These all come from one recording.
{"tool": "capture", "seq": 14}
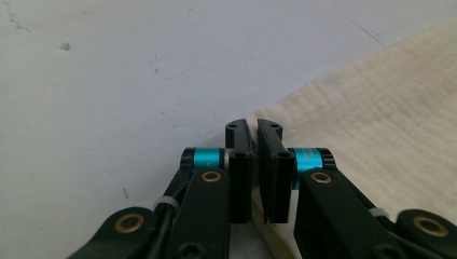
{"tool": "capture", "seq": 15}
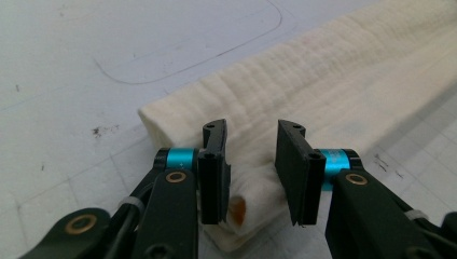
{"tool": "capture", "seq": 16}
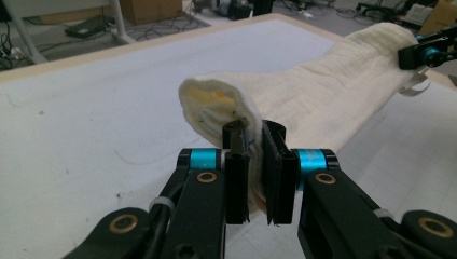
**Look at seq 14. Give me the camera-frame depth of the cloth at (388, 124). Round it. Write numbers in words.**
twelve centimetres

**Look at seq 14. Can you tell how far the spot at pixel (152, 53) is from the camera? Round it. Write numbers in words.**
fourteen centimetres

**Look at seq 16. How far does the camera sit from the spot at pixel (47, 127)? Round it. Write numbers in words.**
twenty-five centimetres

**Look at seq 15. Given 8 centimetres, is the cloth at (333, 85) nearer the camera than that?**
no

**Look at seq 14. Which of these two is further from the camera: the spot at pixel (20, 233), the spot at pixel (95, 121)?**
the spot at pixel (95, 121)

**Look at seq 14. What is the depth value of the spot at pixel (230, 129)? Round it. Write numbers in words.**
nine centimetres

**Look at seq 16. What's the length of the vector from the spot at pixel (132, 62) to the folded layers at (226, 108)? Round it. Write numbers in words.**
thirty centimetres

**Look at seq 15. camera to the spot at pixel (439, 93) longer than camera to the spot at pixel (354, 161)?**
yes

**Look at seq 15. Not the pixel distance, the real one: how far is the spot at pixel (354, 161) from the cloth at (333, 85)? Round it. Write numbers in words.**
six centimetres

